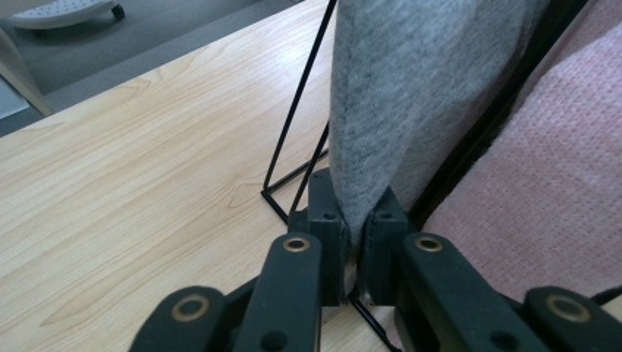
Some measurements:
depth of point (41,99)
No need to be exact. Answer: It's 112 centimeters away.
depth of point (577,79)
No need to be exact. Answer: It's 8 centimeters away.
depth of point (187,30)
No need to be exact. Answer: It's 139 centimeters away.
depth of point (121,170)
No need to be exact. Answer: It's 25 centimeters away.
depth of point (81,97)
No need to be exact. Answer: It's 117 centimeters away.
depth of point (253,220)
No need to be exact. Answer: It's 22 centimeters away.
